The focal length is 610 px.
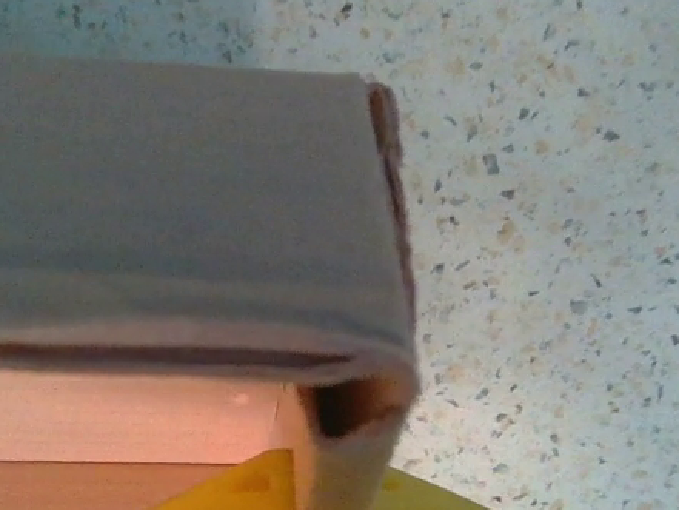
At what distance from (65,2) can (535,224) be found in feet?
0.354

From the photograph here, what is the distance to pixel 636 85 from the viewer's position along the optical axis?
0.446ft

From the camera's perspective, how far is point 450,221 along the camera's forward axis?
134 millimetres

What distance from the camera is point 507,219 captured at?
13.6 centimetres

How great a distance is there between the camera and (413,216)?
0.133 meters

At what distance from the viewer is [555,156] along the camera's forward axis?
136 millimetres

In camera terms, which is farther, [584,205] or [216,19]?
[584,205]

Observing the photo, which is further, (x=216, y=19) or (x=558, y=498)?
(x=558, y=498)

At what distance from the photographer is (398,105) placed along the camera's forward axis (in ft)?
0.419

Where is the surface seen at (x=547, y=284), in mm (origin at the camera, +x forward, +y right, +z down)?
(141, 48, 7)

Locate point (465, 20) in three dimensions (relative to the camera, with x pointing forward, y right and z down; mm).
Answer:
(127, 26, -49)

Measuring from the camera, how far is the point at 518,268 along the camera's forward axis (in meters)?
0.139

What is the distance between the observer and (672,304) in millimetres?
147

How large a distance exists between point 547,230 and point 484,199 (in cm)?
1.7

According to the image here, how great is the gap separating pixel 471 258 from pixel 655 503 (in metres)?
0.084

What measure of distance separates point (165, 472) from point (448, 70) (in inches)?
4.23
